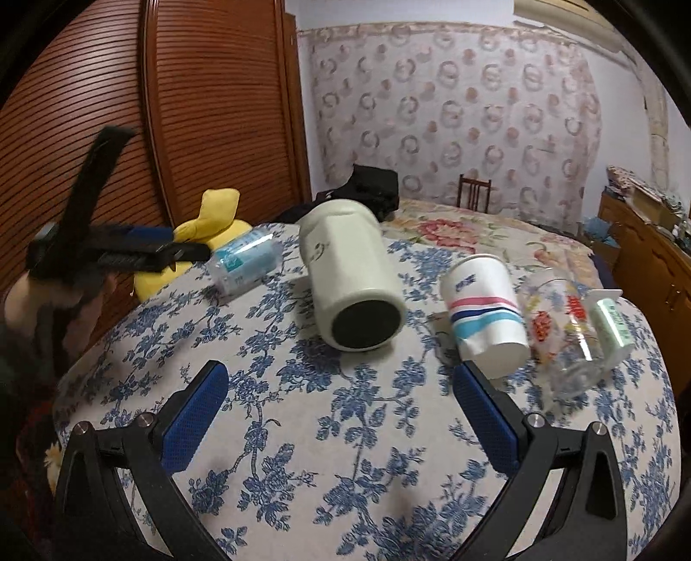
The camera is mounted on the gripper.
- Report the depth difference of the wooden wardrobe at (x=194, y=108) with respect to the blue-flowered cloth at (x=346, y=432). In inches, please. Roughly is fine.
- 20 inches
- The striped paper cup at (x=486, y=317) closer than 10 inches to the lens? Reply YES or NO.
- YES
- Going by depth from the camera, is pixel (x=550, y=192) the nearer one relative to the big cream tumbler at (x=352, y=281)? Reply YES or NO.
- NO
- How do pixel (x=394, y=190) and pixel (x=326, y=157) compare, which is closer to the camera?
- pixel (x=394, y=190)
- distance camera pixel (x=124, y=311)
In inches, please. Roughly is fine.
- 25 inches
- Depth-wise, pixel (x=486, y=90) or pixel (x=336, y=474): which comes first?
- pixel (x=336, y=474)
